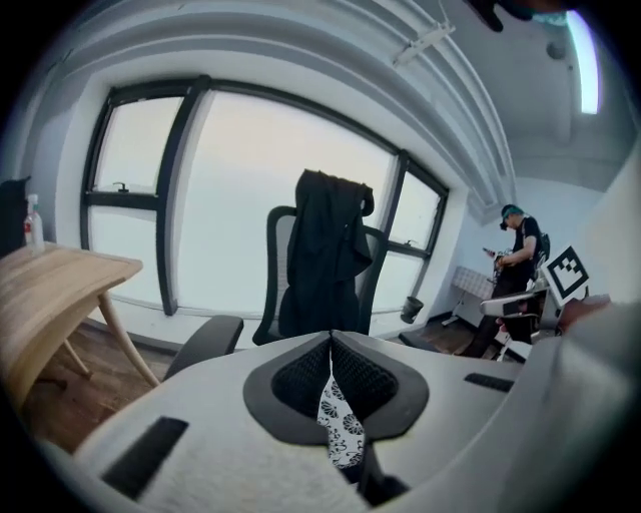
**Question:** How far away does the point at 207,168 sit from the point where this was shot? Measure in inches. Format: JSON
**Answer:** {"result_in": 29.1}

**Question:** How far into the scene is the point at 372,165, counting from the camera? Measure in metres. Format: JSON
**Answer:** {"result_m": 1.115}

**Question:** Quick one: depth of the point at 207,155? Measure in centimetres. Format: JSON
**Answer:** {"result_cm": 71.4}

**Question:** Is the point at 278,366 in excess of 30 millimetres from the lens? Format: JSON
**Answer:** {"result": true}

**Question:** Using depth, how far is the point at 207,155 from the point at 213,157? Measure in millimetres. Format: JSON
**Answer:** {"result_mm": 45}

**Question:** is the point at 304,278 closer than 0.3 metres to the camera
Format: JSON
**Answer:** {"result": false}

